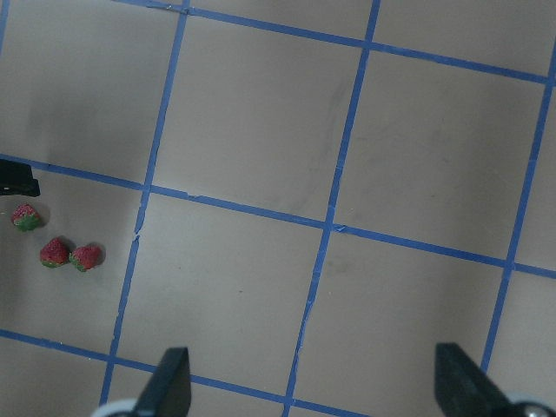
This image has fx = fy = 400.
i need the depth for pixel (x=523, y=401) 520 mm
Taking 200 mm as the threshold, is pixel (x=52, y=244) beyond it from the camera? yes
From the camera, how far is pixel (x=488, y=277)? 519 mm
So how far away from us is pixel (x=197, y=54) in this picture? 530 mm
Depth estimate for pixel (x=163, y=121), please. 534 mm
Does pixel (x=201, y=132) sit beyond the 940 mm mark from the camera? no
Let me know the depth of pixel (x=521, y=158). 515 mm
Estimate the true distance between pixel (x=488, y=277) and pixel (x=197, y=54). 477 mm
